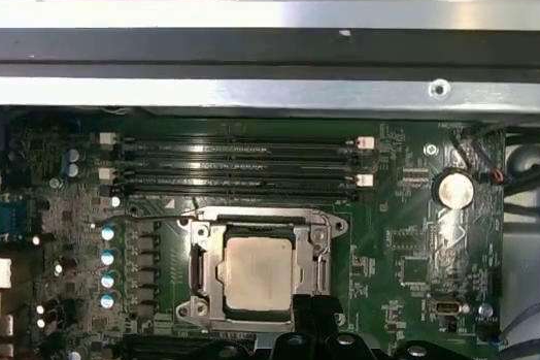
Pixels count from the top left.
Query: Tell me the width of the cpu in the real world.
(A) 44 millimetres (B) 21 millimetres
Result: (A) 44 millimetres
